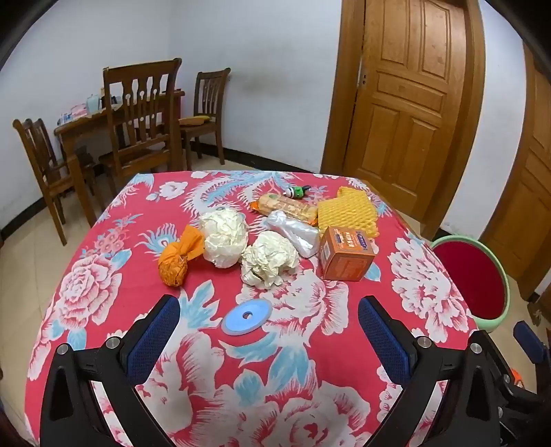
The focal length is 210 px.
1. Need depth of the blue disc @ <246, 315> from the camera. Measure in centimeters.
Depth: 19.4 centimeters.
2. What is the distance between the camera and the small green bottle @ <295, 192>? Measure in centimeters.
36.1 centimeters from the camera.
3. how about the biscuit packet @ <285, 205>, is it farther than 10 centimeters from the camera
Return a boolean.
true
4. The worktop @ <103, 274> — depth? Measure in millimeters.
Roughly 204 millimeters.
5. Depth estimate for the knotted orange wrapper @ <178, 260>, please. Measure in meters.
Depth: 0.209 meters.
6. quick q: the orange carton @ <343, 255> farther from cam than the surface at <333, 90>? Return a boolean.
false
